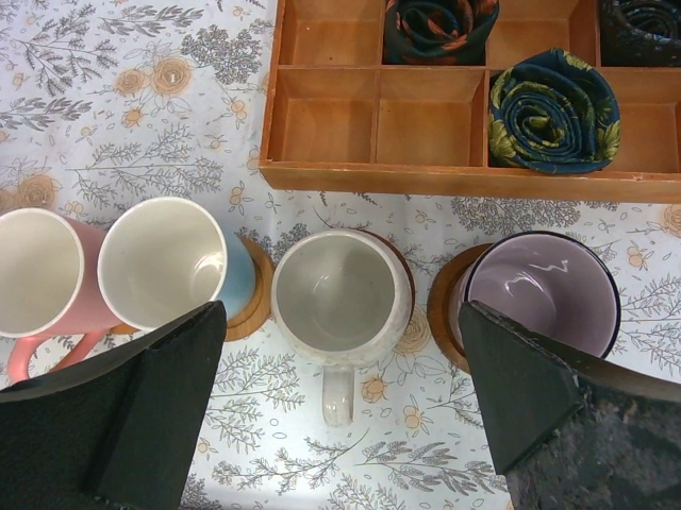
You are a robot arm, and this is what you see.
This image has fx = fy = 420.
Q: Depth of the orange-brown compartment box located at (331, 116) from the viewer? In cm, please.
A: 37.2 cm.
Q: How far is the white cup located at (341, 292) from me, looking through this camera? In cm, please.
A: 34.0 cm.
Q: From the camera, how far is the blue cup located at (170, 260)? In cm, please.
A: 31.8 cm.
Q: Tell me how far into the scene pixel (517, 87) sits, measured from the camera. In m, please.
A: 0.311 m.
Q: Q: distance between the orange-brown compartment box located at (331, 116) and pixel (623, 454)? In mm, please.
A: 351 mm.
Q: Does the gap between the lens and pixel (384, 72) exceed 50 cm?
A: No.
